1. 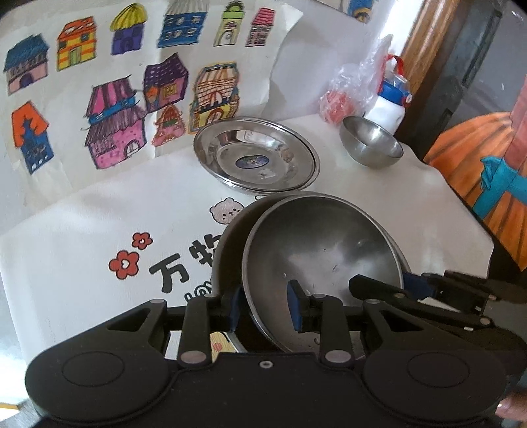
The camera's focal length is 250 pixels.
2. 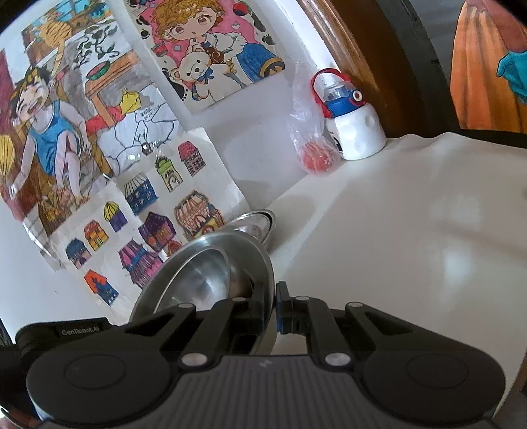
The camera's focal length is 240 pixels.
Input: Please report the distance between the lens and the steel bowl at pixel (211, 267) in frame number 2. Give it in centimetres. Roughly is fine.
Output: 19
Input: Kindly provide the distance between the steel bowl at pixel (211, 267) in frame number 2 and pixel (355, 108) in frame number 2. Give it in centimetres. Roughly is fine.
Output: 41
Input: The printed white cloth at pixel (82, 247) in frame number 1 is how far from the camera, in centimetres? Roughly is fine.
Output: 20
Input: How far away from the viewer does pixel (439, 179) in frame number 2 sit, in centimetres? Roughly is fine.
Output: 28
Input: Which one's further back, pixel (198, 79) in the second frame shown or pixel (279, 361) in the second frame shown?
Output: pixel (198, 79) in the second frame shown
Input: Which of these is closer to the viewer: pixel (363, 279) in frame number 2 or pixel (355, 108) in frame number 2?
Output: pixel (363, 279) in frame number 2
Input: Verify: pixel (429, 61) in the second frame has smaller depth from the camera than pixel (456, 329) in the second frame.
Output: no
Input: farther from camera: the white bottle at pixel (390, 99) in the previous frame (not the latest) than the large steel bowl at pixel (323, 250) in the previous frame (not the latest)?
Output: yes
